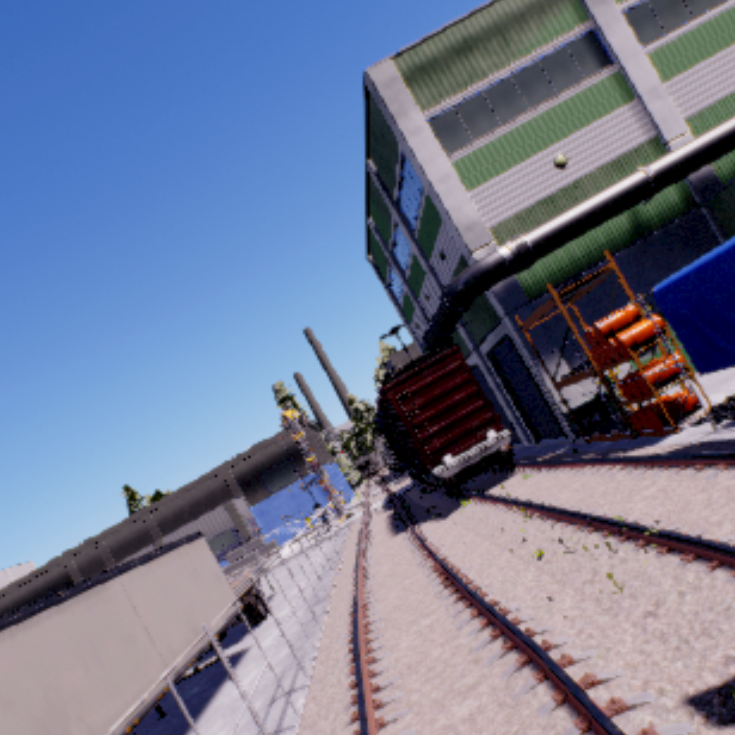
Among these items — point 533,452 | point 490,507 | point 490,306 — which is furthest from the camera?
point 533,452

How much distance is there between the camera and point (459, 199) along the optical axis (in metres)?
27.5

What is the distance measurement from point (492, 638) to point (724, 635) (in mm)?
3585

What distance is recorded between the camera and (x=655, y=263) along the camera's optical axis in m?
27.4

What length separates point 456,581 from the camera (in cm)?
1320

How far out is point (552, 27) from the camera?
2848 centimetres

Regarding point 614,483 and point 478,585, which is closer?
point 478,585

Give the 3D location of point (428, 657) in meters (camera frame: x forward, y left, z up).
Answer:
(10.45, -0.87, -4.12)

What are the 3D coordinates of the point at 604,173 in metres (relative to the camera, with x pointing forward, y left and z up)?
(27.82, -8.48, 6.80)

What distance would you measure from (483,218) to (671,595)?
21117 mm

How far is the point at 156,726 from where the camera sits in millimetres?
19328

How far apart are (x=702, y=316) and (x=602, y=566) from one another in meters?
5.72

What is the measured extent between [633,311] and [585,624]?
11.9m

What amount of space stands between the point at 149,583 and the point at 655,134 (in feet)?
74.9

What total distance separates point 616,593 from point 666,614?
991 mm

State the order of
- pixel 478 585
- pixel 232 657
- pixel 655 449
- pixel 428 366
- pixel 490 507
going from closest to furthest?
1. pixel 478 585
2. pixel 655 449
3. pixel 490 507
4. pixel 232 657
5. pixel 428 366

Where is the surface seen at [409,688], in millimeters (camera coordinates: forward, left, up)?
(9576, -553, -4188)

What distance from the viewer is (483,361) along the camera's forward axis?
114 feet

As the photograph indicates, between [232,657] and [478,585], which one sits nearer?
[478,585]

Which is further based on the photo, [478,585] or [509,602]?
[478,585]

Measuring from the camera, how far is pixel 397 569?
64.8ft

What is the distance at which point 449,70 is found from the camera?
28.3 m

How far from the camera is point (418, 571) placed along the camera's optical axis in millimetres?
17651
